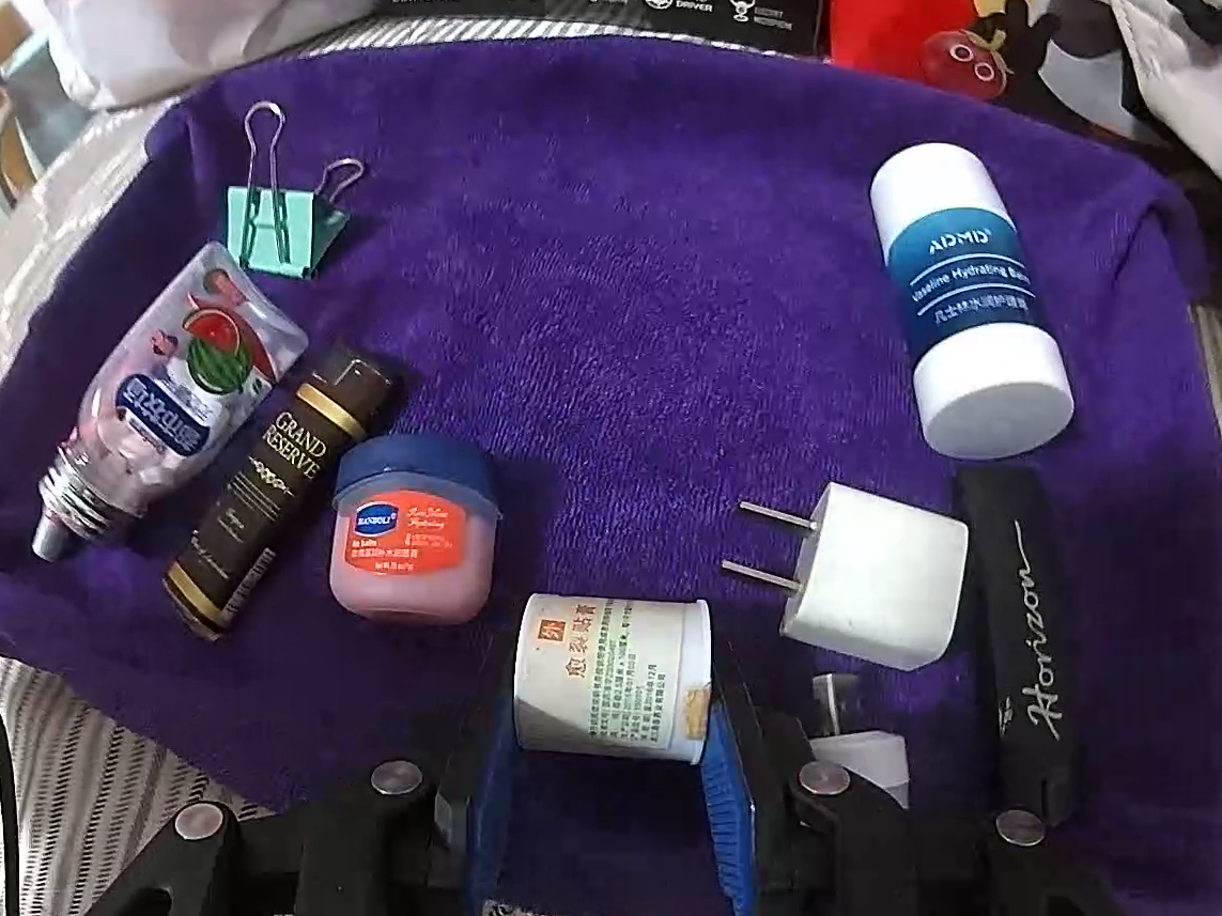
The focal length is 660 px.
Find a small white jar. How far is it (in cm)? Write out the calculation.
Location: (612, 679)
Edge pixels: (514, 674), (710, 684)
Size in the image = sqrt((710 - 514)^2 + (684 - 674)^2) = 196 px
Real size ≈ 3.1 cm
Depth = focal length * real size / size in the image = 660 * 3.1 / 196 = 10.4 cm
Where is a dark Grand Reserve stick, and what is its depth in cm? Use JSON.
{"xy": [282, 491], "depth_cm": 13.9}
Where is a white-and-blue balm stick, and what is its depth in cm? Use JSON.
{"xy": [970, 303], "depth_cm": 11.9}
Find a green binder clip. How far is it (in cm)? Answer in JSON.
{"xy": [282, 230], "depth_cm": 17.0}
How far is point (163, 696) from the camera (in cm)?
12.6
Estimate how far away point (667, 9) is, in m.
0.22
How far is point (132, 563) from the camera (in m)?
0.14
